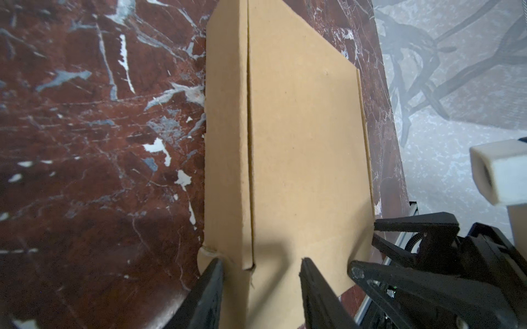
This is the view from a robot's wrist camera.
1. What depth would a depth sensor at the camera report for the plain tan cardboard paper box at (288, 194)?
10.0 cm
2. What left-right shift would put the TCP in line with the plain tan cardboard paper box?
right: 1.5 cm
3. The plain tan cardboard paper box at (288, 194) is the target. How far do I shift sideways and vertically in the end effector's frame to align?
right: 1.5 cm and up: 2.9 cm
